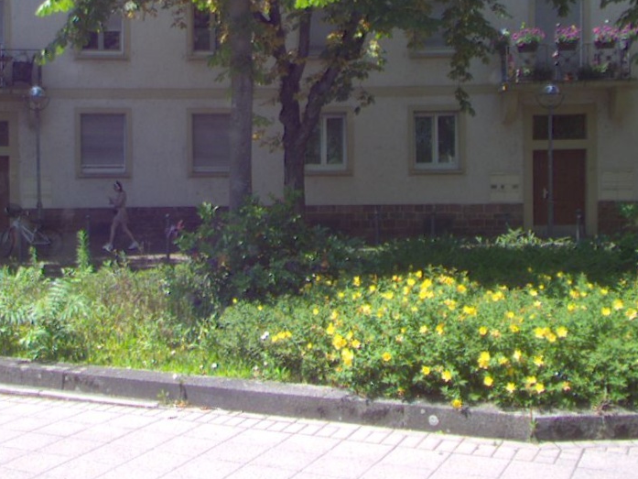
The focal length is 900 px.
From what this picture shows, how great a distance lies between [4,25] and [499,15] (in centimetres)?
1218

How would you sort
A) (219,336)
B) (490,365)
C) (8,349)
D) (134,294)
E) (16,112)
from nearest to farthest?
1. (490,365)
2. (219,336)
3. (8,349)
4. (134,294)
5. (16,112)

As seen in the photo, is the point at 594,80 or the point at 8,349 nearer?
the point at 8,349

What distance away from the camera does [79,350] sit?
704 centimetres

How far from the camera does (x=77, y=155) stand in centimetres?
2306

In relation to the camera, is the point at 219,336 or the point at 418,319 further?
the point at 219,336

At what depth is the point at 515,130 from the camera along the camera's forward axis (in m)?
25.1

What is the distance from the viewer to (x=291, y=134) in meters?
21.0

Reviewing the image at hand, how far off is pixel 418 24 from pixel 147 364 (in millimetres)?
4750

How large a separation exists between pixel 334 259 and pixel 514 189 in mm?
17940

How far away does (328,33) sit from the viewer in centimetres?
2474

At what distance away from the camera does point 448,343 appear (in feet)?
17.9

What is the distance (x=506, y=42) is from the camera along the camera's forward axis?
2130 cm

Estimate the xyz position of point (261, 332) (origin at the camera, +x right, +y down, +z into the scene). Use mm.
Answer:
(-414, 626, 6328)

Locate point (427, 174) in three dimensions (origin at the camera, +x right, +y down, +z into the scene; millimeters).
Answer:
(2821, -1687, 25019)

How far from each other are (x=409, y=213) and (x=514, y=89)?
4.03 metres

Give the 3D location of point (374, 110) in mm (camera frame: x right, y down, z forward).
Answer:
(1426, -3357, 24835)

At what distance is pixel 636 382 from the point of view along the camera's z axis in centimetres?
525

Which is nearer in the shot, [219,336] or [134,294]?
[219,336]

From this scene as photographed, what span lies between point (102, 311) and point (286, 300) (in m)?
2.53

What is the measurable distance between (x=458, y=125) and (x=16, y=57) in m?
11.9

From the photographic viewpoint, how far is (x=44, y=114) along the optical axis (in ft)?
74.5

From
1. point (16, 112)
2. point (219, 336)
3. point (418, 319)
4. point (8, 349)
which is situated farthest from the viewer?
point (16, 112)
